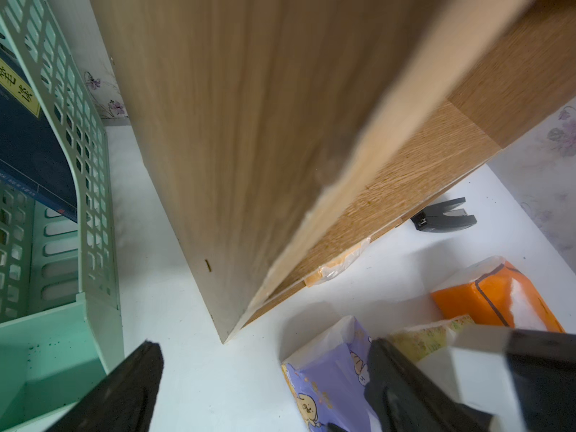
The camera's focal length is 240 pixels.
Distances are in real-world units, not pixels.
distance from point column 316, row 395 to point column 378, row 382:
0.163 m
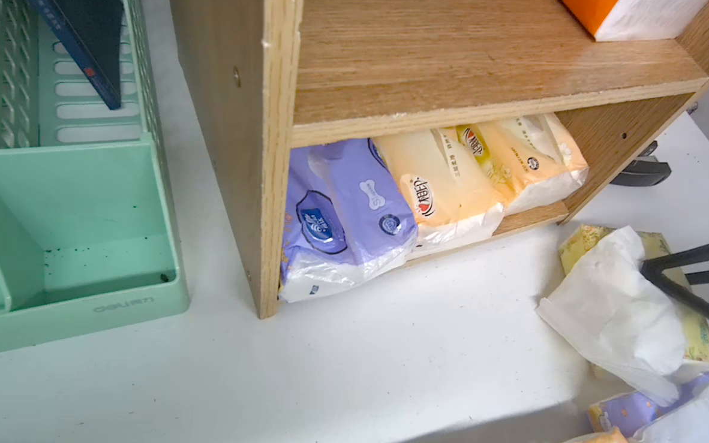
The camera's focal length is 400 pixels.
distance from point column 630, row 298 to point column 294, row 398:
0.264 m
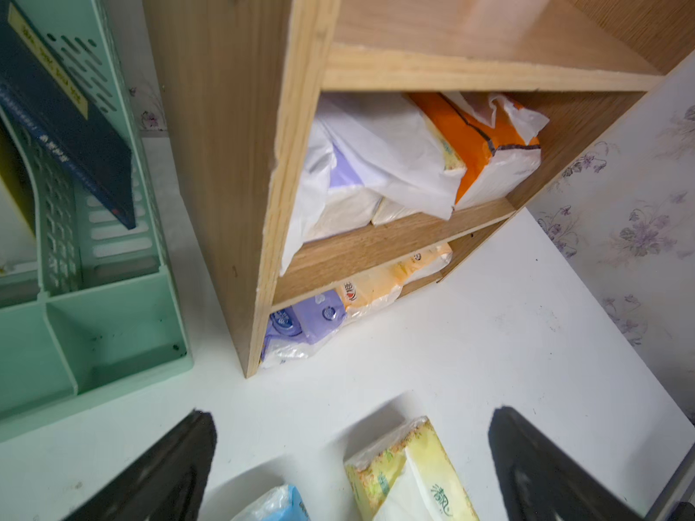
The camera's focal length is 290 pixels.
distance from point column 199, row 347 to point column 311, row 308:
0.133 m
